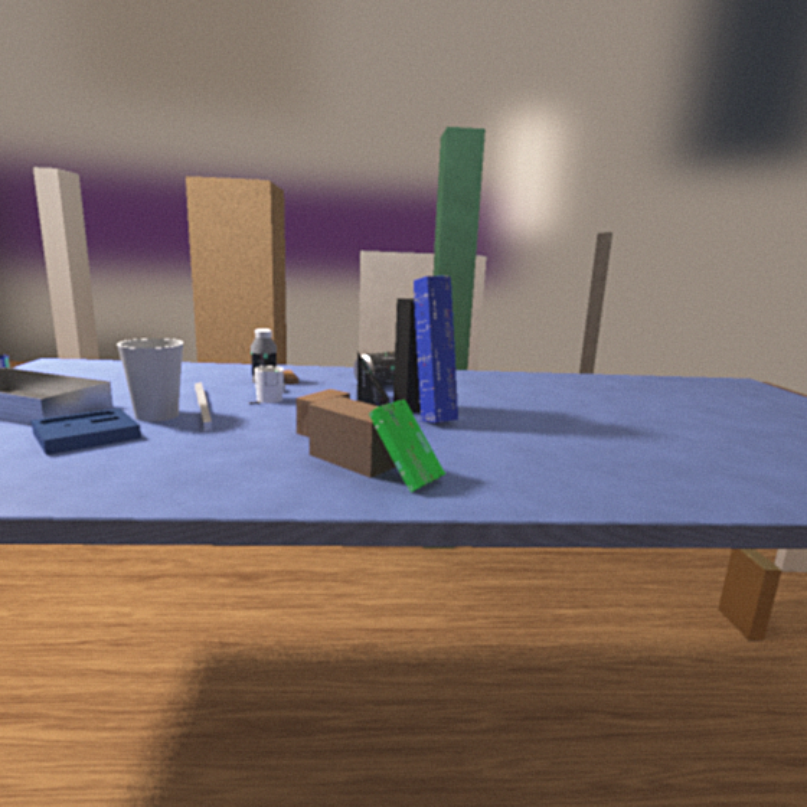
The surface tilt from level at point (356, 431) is 90°.
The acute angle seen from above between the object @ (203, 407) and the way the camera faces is 24°.
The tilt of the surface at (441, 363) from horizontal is 77°.
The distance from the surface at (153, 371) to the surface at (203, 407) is 9.6 cm.
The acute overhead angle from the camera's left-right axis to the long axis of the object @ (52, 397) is 18°.
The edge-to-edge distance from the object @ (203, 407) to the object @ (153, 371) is 3.0 cm.
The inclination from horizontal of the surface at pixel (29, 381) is 90°.
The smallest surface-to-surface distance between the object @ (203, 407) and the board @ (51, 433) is 8.1 cm.
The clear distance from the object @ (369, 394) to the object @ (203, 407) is 23.4 cm.
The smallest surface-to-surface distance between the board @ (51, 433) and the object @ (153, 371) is 1.7 cm.
